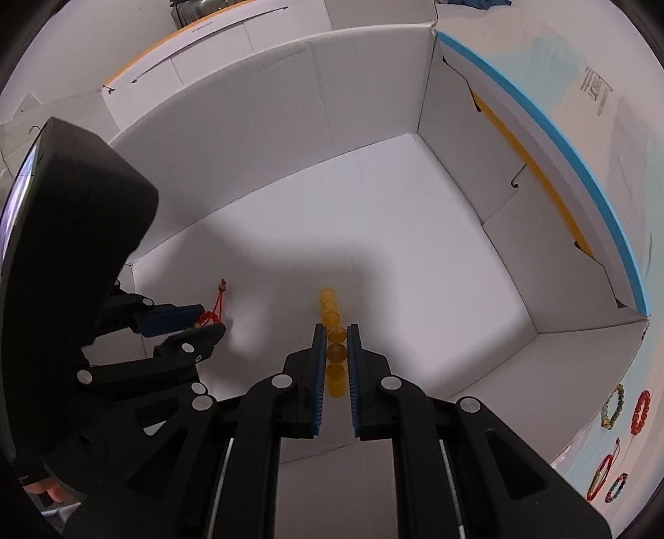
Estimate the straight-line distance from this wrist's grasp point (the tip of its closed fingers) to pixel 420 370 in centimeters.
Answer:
7.8

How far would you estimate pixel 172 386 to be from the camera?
9.1 cm

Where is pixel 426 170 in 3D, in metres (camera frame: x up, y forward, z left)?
(0.090, 0.208, -0.079)

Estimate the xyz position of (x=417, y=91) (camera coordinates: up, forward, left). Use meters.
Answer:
(0.151, 0.170, -0.066)

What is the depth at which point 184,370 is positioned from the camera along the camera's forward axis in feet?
0.33

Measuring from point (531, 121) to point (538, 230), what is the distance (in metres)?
0.07

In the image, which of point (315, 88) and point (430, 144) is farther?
point (430, 144)

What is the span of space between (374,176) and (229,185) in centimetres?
12.4

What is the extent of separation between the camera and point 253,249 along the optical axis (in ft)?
0.66

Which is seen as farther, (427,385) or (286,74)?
(427,385)

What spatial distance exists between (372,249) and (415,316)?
0.197ft

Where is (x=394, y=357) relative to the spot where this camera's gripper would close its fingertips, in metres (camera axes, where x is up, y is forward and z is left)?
(-0.025, 0.041, -0.038)

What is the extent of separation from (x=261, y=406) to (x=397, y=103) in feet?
0.74

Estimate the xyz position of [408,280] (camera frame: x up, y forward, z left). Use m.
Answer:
(-0.007, 0.185, -0.052)

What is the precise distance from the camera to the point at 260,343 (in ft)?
0.59

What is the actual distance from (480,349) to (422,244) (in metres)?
0.09

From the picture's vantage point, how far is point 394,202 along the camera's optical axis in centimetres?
20.2

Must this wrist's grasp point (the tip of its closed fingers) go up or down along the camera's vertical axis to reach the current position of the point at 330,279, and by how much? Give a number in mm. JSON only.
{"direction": "up", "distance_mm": 30}

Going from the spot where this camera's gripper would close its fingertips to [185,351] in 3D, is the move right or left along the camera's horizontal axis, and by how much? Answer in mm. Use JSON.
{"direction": "left", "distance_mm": 80}

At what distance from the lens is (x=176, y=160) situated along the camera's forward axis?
5.64 inches

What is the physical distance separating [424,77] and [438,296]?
0.583 ft

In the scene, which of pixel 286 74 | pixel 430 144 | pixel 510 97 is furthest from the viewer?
pixel 430 144

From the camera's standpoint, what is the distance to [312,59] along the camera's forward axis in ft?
0.39

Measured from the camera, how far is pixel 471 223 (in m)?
0.19

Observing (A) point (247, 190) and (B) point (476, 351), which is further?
(A) point (247, 190)

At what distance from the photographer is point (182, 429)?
0.165ft

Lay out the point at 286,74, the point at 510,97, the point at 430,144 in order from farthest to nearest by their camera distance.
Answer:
the point at 430,144 → the point at 286,74 → the point at 510,97
